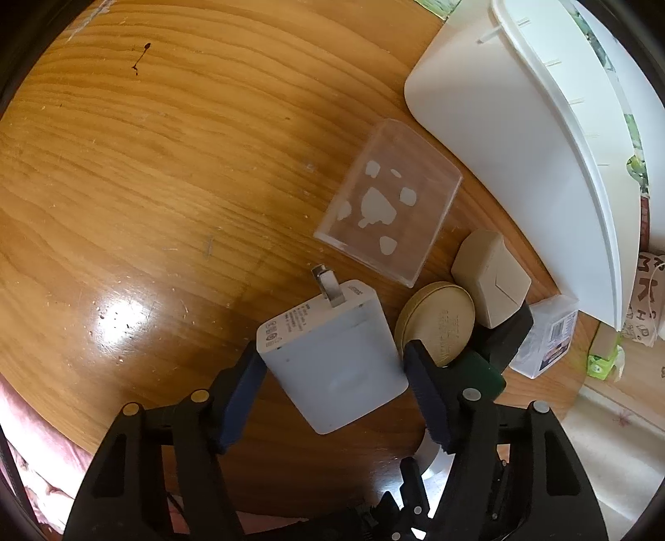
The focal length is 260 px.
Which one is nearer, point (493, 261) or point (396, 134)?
point (396, 134)

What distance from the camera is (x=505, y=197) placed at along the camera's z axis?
124 millimetres

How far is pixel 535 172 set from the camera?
0.08 m

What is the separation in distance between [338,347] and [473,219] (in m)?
0.11

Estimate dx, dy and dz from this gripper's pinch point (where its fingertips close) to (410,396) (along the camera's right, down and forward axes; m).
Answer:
(0.051, 0.043, 0.021)

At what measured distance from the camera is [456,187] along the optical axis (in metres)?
0.10

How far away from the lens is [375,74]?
103 mm

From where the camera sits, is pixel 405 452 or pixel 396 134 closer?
pixel 396 134

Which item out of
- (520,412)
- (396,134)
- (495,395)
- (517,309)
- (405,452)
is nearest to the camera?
(520,412)

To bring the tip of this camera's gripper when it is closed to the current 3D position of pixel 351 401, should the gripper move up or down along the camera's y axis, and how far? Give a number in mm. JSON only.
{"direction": "down", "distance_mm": 19}

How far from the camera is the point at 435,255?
133mm

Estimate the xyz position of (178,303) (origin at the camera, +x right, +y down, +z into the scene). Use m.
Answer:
(-0.071, 0.011, 0.102)

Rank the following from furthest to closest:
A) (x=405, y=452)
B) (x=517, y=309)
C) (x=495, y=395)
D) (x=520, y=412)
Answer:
(x=405, y=452) > (x=517, y=309) > (x=495, y=395) > (x=520, y=412)

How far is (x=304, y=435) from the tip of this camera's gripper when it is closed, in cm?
6.4

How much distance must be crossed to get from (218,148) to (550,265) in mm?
244

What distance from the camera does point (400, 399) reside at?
0.490 ft

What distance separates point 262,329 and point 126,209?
0.283ft

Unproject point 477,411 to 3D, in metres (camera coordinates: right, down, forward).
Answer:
(0.045, 0.042, 0.063)

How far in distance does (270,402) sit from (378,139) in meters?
0.14

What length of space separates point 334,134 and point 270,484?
0.743ft

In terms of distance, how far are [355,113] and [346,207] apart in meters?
0.06

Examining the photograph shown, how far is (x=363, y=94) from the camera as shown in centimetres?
10.4

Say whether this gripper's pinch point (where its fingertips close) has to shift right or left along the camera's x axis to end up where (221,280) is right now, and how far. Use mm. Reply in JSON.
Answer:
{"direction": "left", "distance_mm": 49}

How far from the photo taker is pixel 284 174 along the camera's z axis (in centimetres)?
10.4

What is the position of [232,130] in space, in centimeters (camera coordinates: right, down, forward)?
(-4.4, -6.5, 9.3)

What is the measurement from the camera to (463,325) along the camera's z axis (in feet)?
0.42

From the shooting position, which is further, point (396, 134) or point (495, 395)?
point (495, 395)
